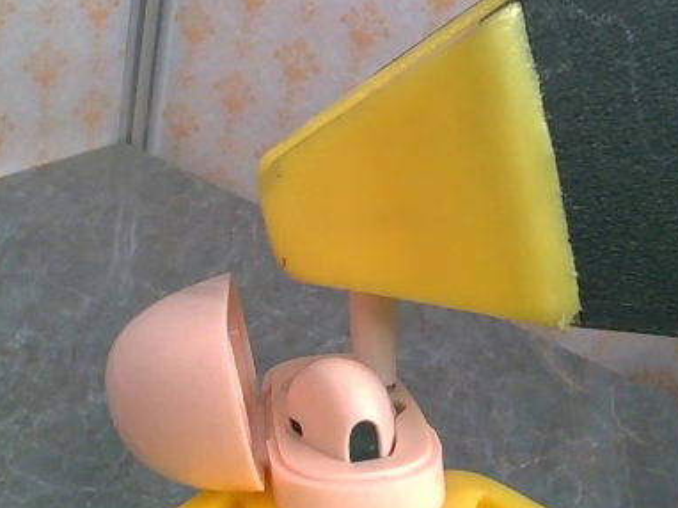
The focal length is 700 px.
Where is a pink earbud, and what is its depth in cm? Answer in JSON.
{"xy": [339, 407], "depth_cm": 7.7}
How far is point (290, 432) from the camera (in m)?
0.080
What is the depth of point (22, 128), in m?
0.751
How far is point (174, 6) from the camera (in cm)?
82.6
